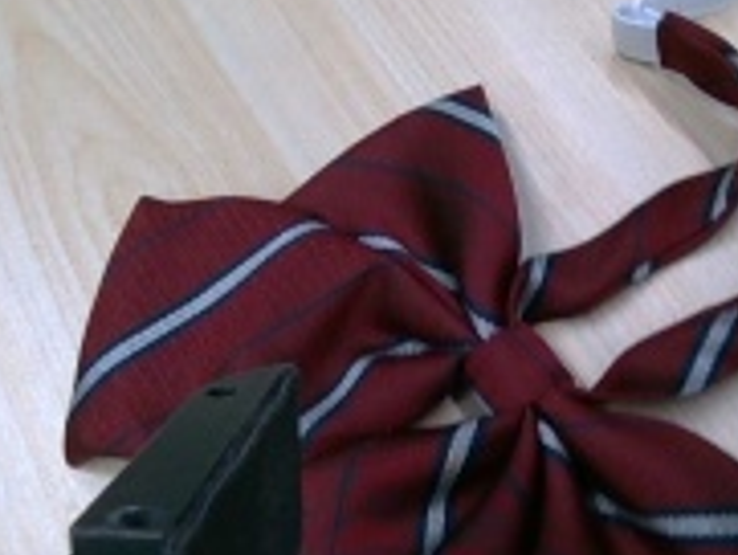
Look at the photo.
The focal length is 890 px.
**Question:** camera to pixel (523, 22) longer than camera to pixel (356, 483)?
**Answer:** Yes.

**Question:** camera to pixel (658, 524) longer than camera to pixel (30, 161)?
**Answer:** No.

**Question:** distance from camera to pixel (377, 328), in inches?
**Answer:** 7.0 inches.

